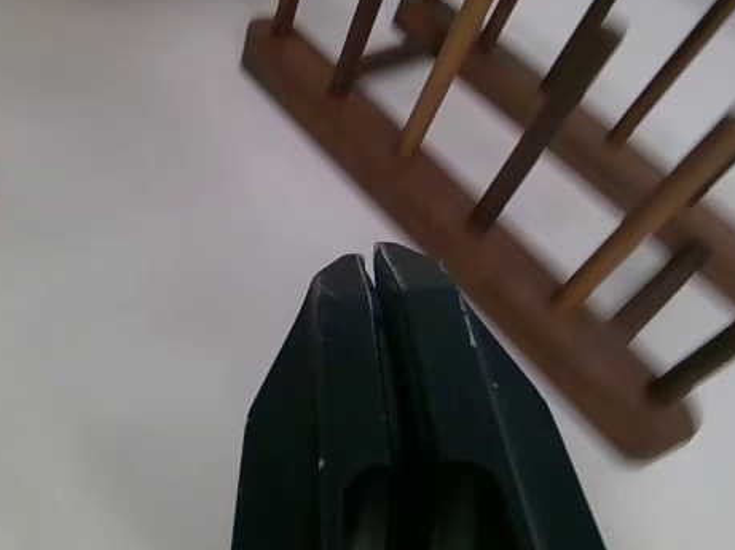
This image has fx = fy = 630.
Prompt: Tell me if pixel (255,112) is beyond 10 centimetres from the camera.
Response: Yes.

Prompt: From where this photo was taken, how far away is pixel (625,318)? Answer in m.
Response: 0.24 metres.

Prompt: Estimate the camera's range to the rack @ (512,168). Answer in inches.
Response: 8 inches.

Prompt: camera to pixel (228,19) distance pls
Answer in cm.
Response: 28 centimetres.

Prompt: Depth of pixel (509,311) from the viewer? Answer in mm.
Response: 213 millimetres.

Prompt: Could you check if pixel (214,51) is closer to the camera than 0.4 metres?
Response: Yes.

